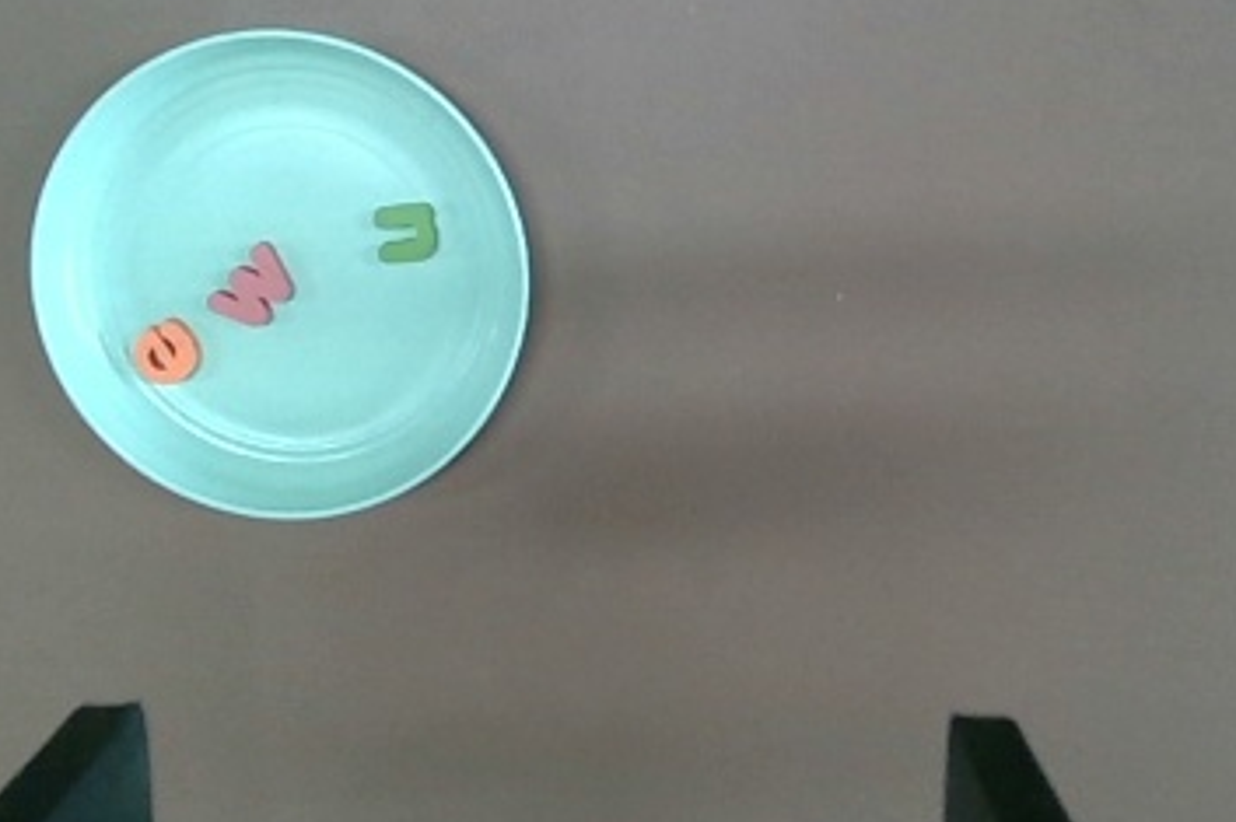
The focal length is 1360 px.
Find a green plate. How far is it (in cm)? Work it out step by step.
Pixel: (292, 435)
Edge pixels: (29, 276), (530, 276)
Apparent size = 530 - 29 = 501 px
True size ≈ 20.0 cm
Depth = focal length · true size / apparent size = 1360 · 20.0 / 501 = 54.3 cm
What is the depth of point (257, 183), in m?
0.554
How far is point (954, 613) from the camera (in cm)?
58.3
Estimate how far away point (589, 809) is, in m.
0.599
